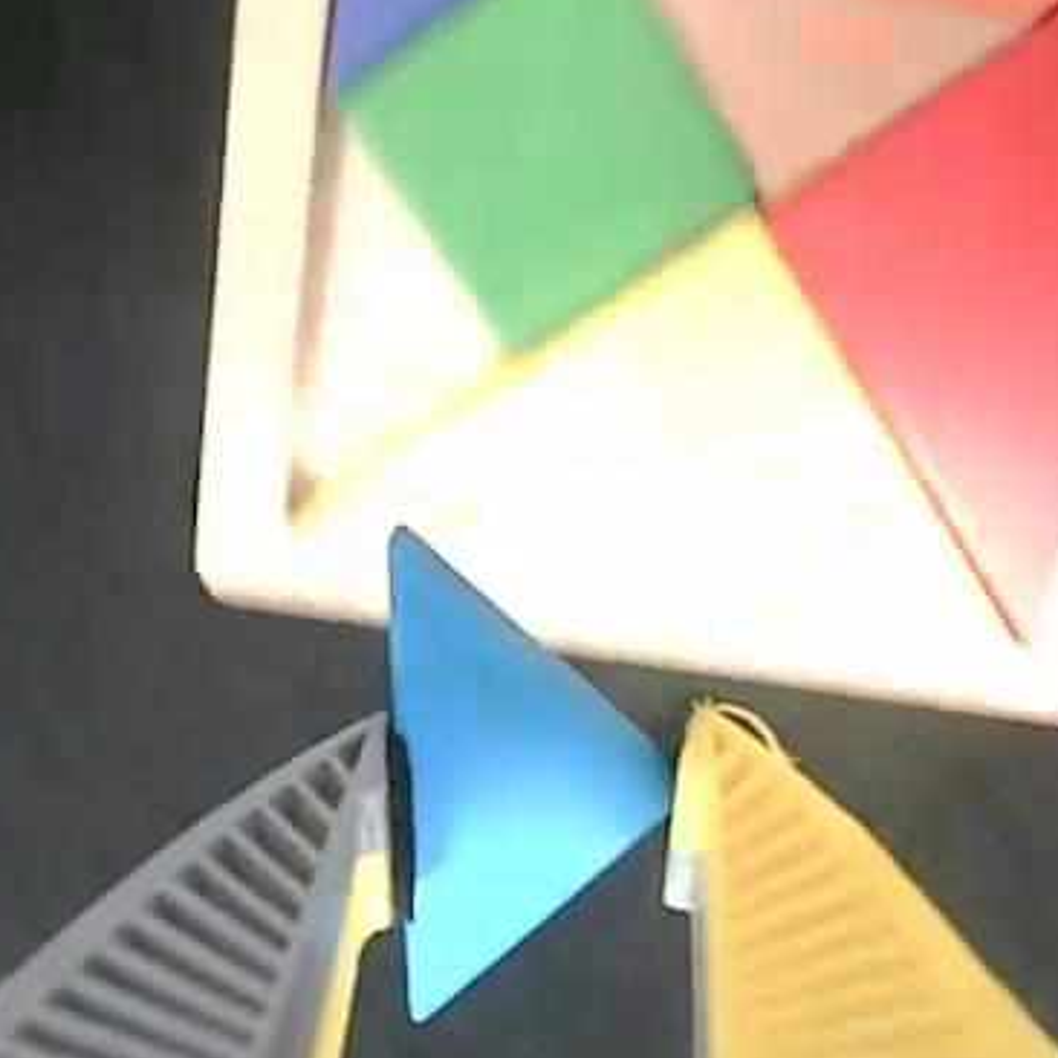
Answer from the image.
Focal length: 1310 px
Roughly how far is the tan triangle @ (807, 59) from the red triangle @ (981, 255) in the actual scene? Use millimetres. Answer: 32 millimetres
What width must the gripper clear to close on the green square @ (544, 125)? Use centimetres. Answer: 3.6 centimetres
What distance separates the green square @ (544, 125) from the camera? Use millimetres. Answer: 157 millimetres
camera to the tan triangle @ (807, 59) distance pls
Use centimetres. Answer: 15.5 centimetres
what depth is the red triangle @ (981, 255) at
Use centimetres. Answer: 16.0 centimetres
